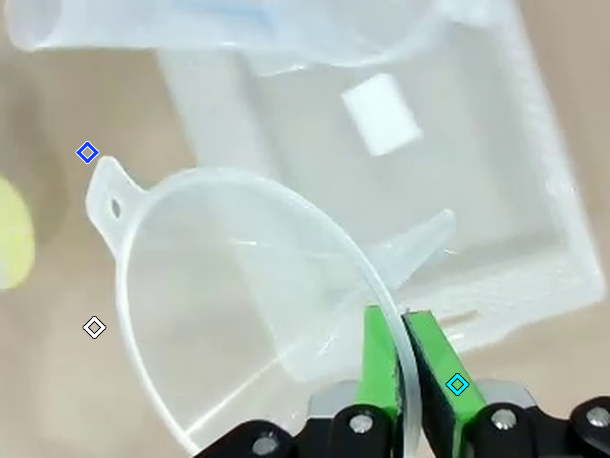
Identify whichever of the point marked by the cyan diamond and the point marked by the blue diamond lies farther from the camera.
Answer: The point marked by the blue diamond.
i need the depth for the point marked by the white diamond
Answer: 547 millimeters.
